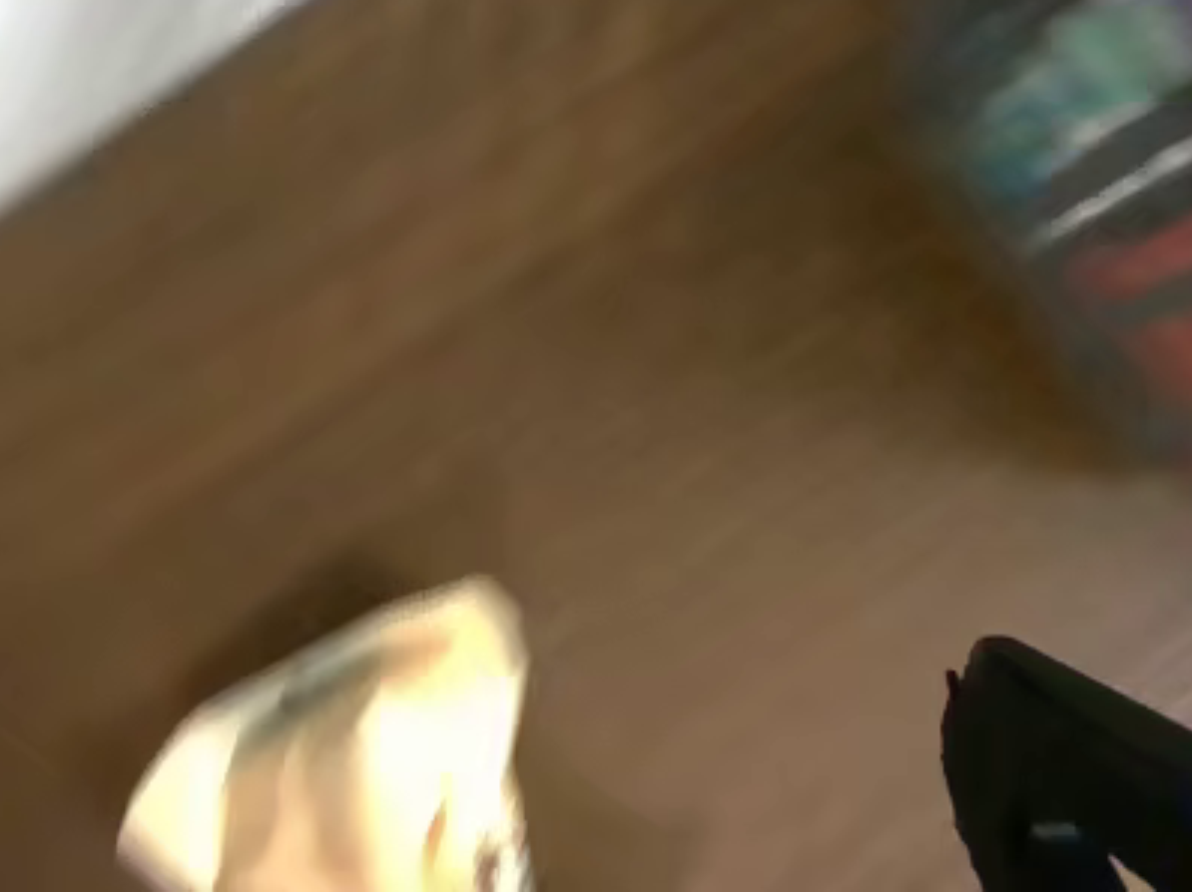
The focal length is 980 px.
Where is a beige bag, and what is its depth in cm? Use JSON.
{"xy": [327, 785], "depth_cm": 31.7}
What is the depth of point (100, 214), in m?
0.410
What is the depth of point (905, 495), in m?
0.349
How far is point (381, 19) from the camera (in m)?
0.404
